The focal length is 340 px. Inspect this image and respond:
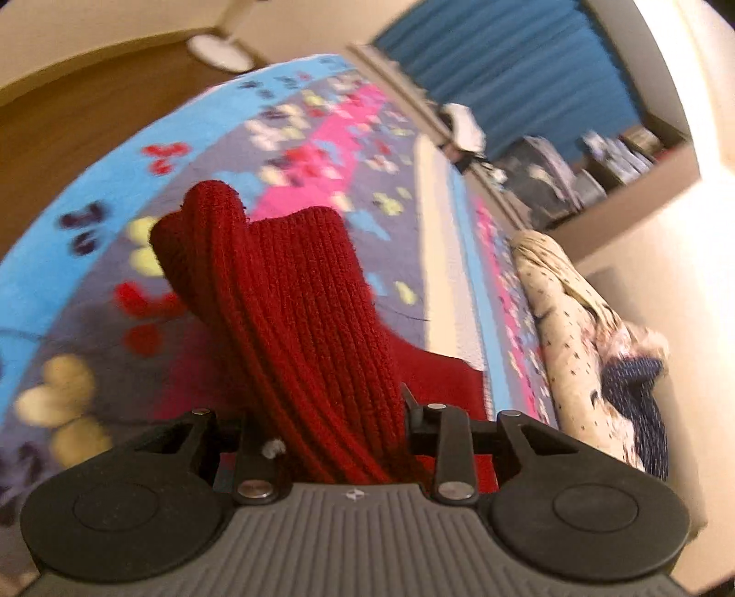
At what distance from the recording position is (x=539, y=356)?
111.8 cm

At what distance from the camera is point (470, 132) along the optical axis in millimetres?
1869

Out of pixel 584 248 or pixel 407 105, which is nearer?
pixel 407 105

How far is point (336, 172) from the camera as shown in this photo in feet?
1.900

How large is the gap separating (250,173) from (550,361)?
1137 millimetres

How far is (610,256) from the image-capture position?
213.3cm

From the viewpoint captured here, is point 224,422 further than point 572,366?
No

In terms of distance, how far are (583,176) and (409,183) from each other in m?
2.372

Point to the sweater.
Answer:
[294,312]

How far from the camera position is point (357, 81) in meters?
1.110

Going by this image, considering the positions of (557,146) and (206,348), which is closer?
(206,348)

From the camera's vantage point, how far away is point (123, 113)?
832 mm

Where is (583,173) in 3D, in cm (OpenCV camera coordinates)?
(189.7, -113.3, 227.3)

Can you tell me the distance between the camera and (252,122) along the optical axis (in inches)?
18.04

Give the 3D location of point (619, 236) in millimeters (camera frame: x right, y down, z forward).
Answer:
(2061, -561, 2090)

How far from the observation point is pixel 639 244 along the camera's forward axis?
6.424ft

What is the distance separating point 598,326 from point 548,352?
47.7cm

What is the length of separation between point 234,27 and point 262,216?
1.831 m
